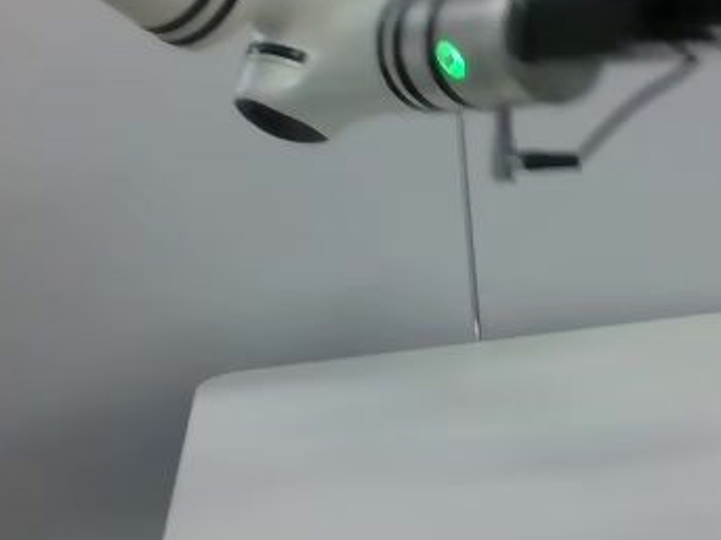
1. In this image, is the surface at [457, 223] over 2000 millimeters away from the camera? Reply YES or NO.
NO.
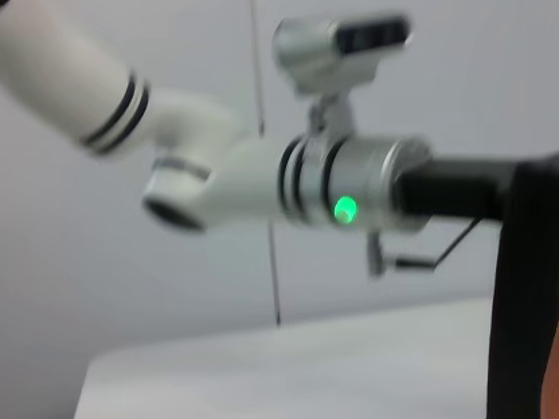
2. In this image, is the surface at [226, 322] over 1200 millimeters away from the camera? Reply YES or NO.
NO.
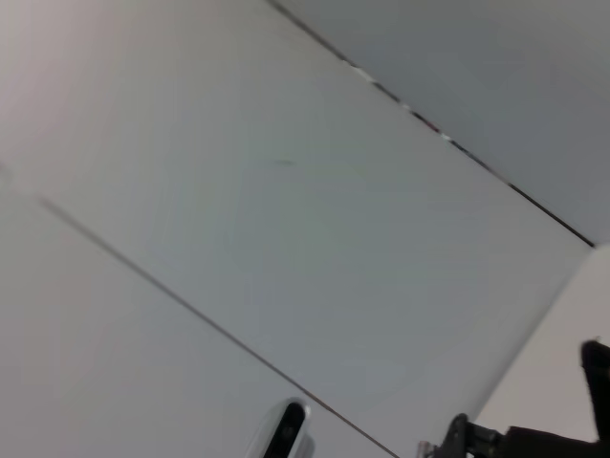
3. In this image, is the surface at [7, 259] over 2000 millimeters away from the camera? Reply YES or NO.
NO.
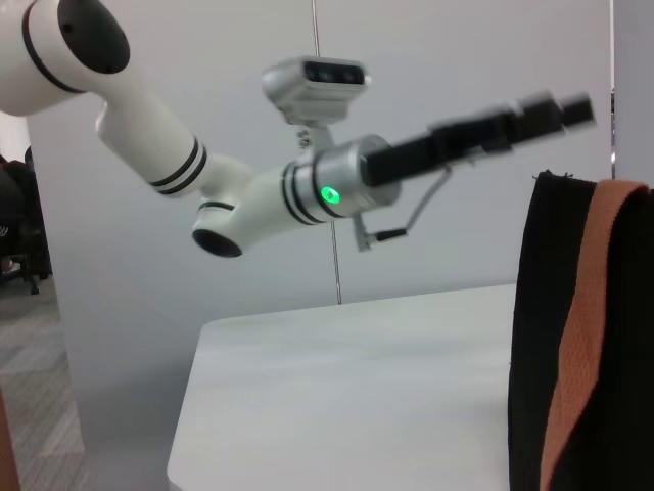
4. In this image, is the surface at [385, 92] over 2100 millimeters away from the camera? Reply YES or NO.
NO.
